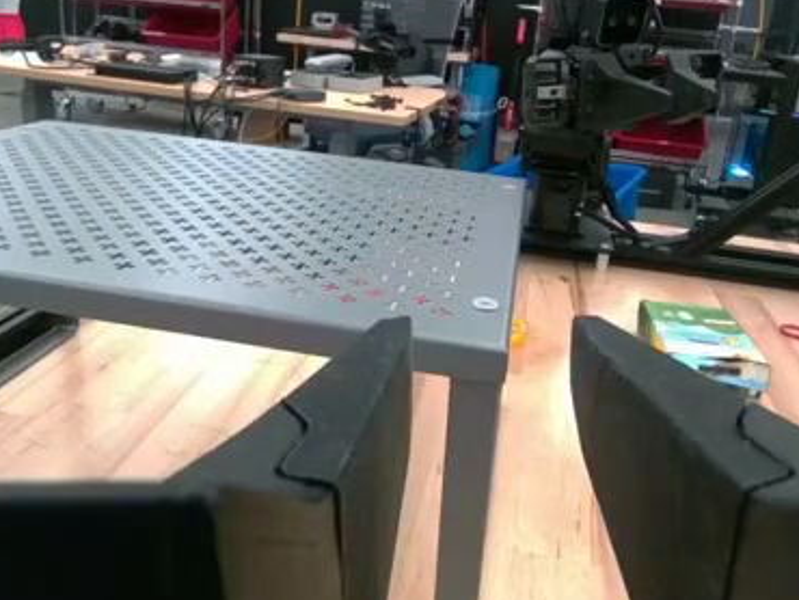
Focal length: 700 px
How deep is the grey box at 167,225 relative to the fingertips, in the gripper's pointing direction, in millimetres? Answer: 177 millimetres
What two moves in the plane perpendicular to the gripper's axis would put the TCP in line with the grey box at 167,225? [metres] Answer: 0.121 metres left and 0.042 metres down
